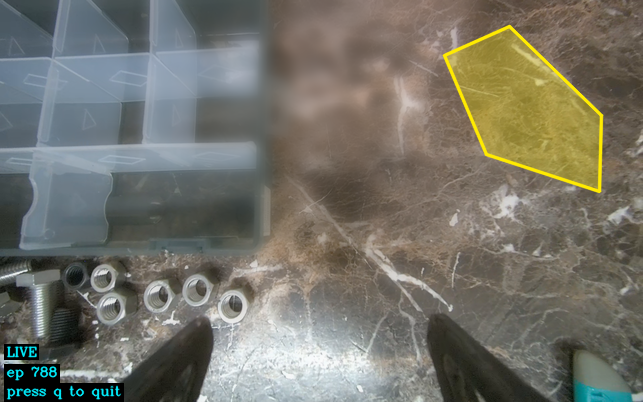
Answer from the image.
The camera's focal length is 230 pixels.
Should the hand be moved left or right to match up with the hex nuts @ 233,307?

Left.

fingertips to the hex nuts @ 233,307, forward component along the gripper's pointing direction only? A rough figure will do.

Looks like 7 centimetres.

